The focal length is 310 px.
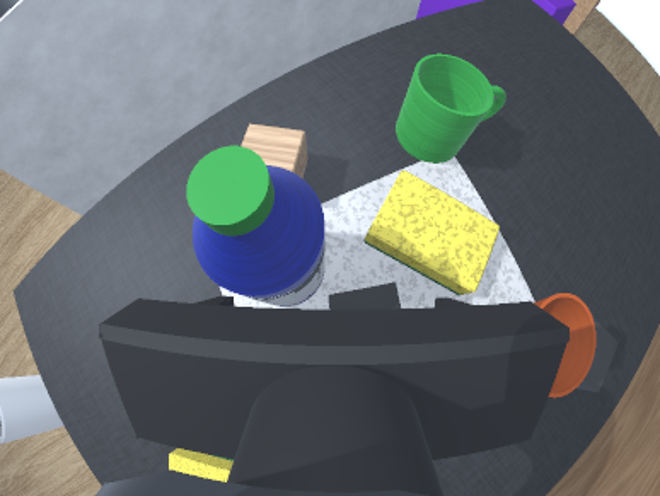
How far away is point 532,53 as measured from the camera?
1.117ft

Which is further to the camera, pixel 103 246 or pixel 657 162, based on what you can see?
pixel 657 162

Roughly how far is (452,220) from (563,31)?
54.0 cm

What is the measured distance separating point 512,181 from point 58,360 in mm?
527

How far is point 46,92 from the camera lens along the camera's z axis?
28.9 cm

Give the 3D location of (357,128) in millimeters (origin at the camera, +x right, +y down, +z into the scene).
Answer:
(27, -119, 294)

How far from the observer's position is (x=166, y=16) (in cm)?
33.9

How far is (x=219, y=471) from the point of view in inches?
7.57

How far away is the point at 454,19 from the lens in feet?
1.14

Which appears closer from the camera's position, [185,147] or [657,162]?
[185,147]

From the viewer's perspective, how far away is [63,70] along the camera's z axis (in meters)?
0.29

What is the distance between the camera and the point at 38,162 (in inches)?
14.37

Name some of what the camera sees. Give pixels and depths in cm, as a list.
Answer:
- block (278,147): 23.3 cm
- sponge (434,234): 23.5 cm
- mug (437,123): 22.6 cm
- bottle (263,253): 12.4 cm

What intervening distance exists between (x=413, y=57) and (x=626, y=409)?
0.72 metres

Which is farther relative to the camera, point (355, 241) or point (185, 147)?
point (185, 147)

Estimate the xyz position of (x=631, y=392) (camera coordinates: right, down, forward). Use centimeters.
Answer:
(59.6, 29.8, 35.8)

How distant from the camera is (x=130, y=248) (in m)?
0.26

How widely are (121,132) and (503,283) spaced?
0.65 metres
